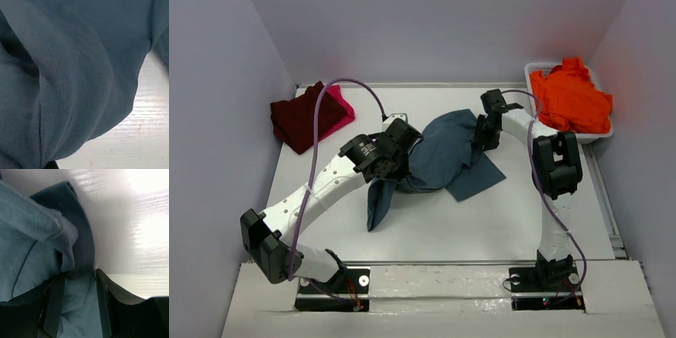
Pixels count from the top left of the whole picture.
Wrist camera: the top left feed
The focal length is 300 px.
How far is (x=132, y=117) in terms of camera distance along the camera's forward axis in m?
0.360

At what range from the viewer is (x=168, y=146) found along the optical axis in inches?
14.82

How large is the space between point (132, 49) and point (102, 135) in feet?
0.350

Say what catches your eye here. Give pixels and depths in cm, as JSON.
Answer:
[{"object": "cloth", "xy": [28, 122], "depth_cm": 12.4}]

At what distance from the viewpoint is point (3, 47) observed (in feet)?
0.851

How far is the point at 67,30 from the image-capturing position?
26.7 centimetres

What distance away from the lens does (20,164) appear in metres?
0.105

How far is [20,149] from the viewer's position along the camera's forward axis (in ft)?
0.363

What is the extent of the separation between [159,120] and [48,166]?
0.279 m

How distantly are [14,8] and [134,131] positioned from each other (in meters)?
0.200

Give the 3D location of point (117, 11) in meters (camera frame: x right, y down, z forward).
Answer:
(0.031, -0.070, 0.305)

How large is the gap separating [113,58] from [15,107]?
18.6 centimetres

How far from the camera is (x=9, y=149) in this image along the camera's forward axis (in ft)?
0.357

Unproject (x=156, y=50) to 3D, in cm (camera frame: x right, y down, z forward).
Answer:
(7.8, -3.6, 34.9)

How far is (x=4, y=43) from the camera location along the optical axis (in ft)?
0.887
